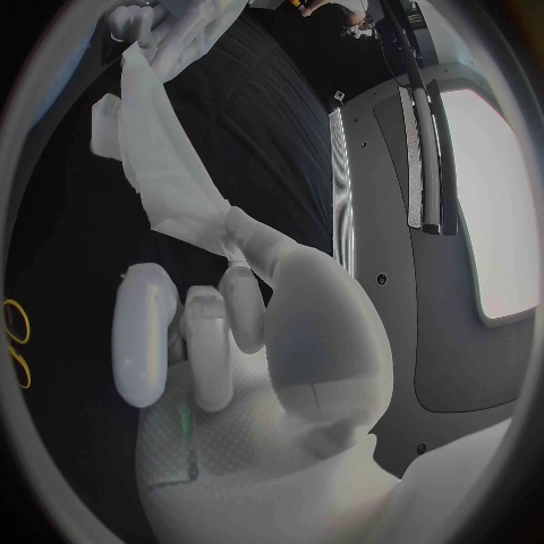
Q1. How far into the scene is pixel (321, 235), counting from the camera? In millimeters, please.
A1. 1305 mm

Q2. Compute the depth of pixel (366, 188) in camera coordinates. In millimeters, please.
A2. 1380 mm

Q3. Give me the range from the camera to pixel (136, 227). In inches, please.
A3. 14.6 in

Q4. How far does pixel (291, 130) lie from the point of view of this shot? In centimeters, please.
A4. 110.6 cm

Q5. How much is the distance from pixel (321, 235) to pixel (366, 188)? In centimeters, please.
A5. 77.5 cm

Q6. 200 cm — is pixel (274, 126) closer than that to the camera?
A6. yes

